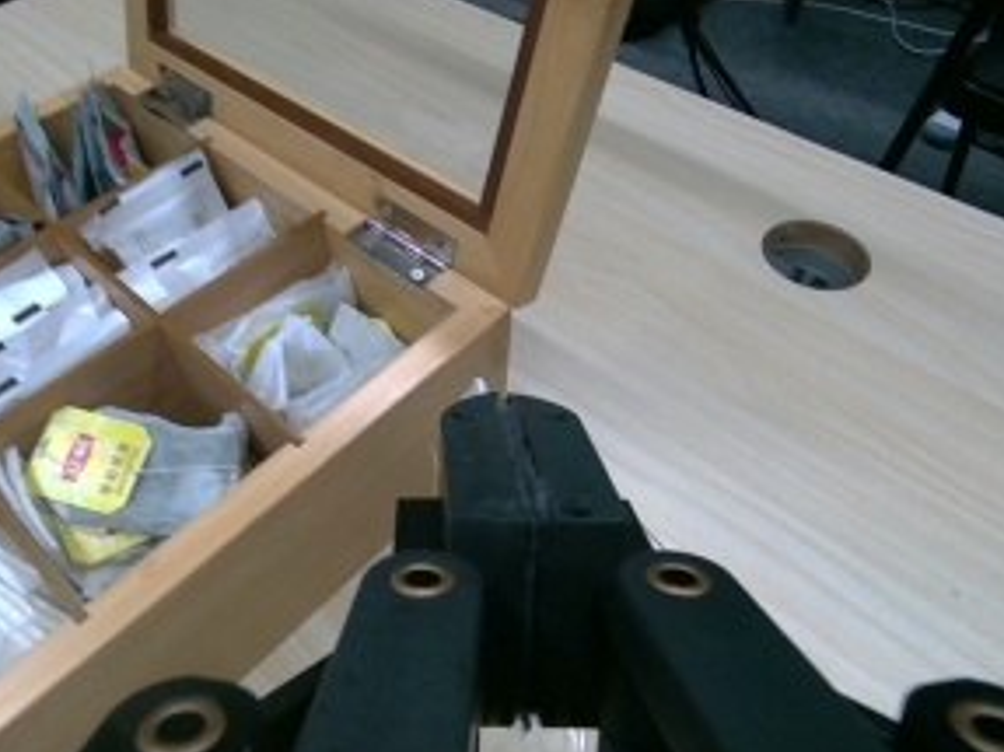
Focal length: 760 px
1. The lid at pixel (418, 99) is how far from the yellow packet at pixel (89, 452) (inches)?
12 inches.
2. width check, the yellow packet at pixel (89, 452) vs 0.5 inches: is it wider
Yep.
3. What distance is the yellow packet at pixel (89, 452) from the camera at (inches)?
9 inches.
